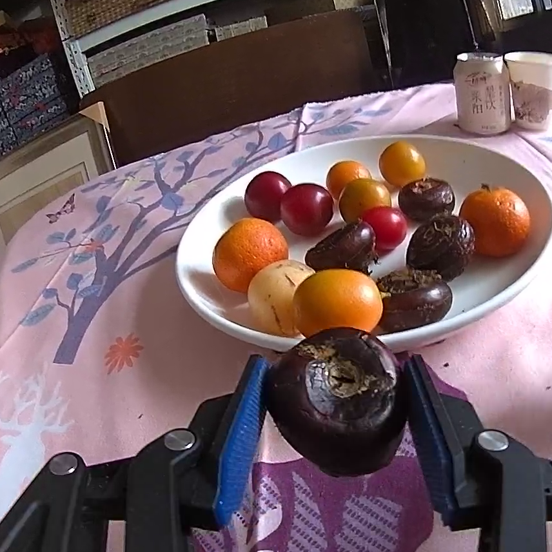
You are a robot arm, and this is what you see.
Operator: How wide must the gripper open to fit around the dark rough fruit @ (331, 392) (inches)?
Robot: 1.4 in.
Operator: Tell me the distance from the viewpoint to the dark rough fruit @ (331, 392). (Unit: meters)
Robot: 0.104 m.
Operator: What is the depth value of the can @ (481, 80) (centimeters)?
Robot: 37.0 cm.
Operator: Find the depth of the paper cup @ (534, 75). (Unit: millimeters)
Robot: 353 mm.
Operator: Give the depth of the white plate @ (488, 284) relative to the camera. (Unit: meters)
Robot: 0.212 m.
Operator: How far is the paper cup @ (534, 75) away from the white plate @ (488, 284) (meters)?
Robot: 0.291 m.
